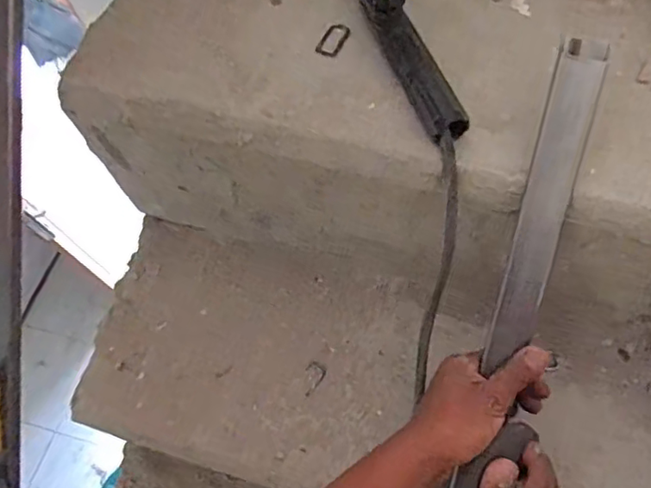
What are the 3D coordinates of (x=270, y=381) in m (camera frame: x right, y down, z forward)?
(-0.058, 0.146, 0.622)

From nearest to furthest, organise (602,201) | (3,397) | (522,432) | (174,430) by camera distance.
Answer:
(602,201), (522,432), (3,397), (174,430)

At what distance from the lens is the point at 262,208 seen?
60.0cm

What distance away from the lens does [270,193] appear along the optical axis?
56.6cm

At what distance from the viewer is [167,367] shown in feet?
2.103

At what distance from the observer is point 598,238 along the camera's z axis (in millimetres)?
452

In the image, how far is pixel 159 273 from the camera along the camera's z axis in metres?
0.681

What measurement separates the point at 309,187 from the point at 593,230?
246 mm

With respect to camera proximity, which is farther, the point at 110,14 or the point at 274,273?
the point at 274,273

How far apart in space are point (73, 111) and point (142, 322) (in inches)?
9.30

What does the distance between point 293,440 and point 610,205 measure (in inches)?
14.76

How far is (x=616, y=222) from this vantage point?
43.4cm

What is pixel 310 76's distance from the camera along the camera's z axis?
507 millimetres

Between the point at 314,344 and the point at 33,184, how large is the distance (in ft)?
7.719

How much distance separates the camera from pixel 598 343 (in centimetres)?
59.2

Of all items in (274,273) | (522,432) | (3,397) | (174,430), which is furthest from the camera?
(274,273)

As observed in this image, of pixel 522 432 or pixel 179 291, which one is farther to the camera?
pixel 179 291

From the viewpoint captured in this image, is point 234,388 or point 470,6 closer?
point 470,6

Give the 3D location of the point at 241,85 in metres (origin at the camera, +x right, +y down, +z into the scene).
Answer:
(-0.070, -0.133, 0.507)

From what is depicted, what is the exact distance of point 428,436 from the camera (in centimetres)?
42.2

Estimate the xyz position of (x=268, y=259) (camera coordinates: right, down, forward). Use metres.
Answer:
(-0.064, 0.018, 0.674)

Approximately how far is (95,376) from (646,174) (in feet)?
1.886

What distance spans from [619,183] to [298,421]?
0.380 meters
